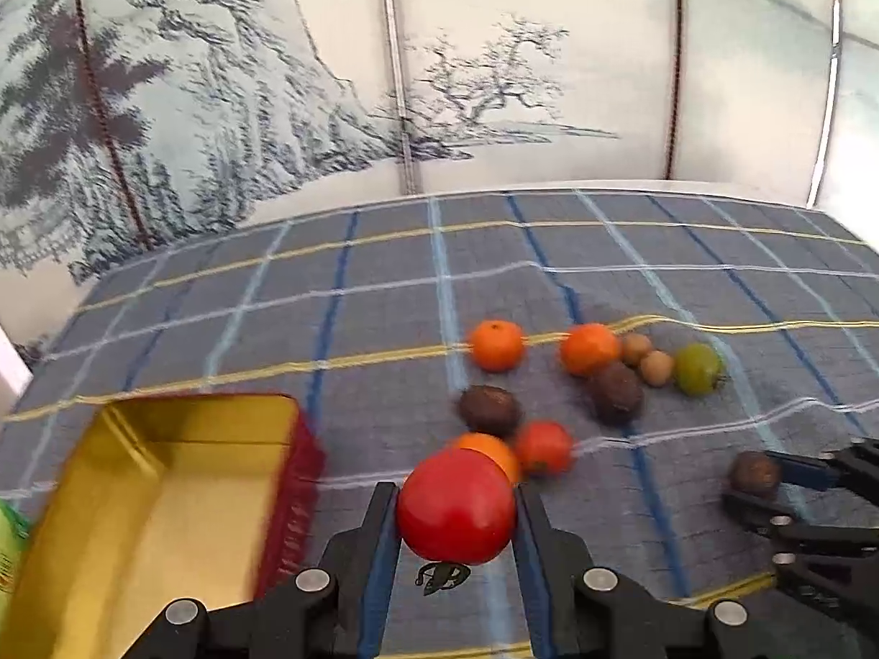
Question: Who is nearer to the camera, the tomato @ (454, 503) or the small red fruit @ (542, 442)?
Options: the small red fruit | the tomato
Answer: the tomato

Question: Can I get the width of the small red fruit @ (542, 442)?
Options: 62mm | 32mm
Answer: 32mm

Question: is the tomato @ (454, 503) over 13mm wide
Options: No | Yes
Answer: Yes

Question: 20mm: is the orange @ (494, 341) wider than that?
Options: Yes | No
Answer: Yes

